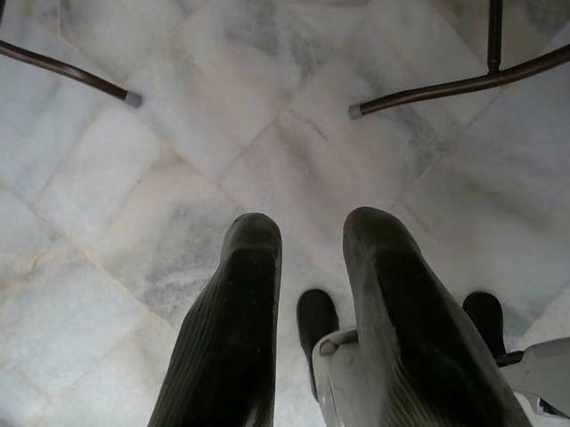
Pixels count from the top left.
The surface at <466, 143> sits 683 millimeters from the camera.
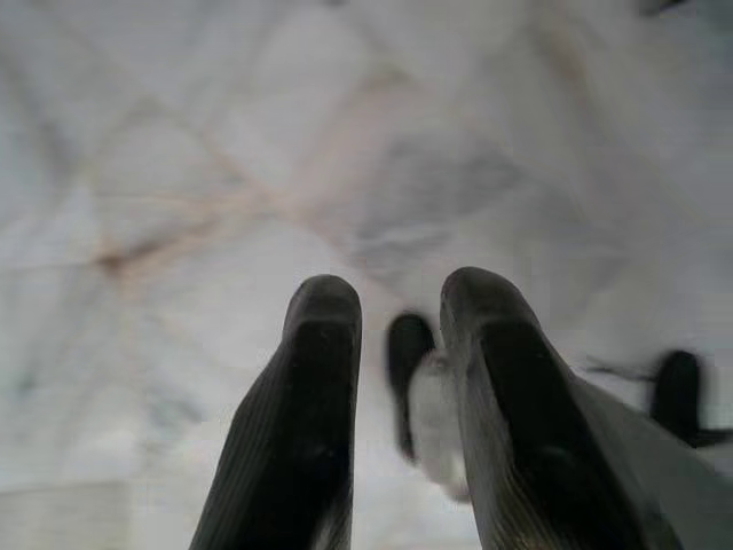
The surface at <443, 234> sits 631 millimeters from the camera.
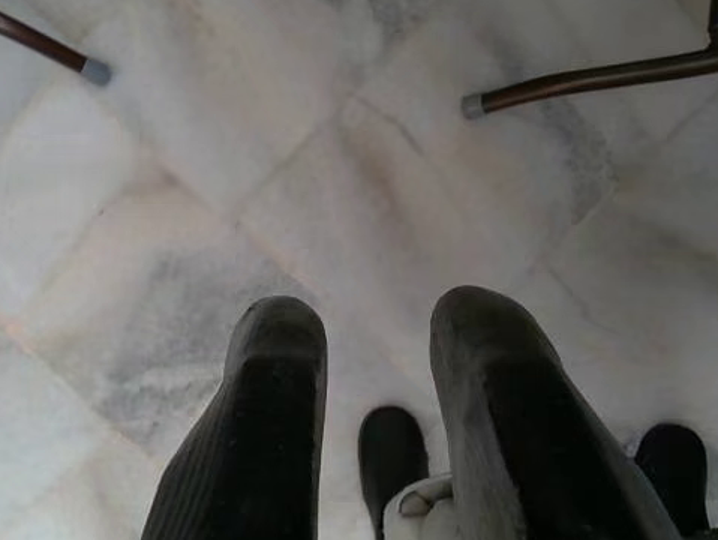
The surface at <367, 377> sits 650 millimeters from the camera.
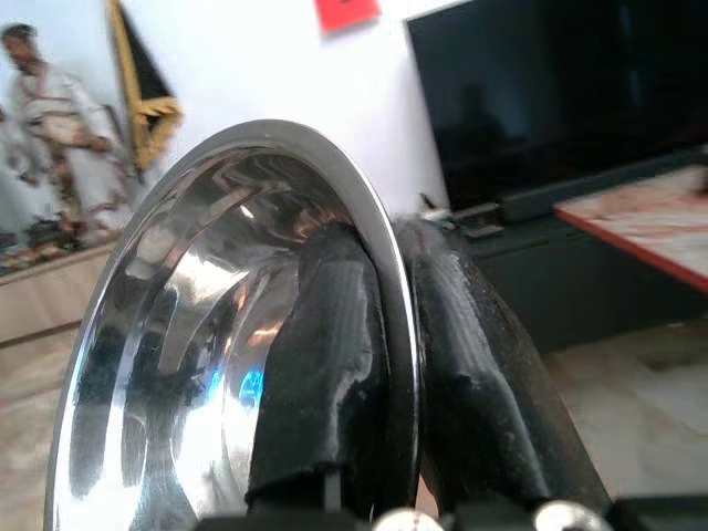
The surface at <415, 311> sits 66 millimeters from the camera.
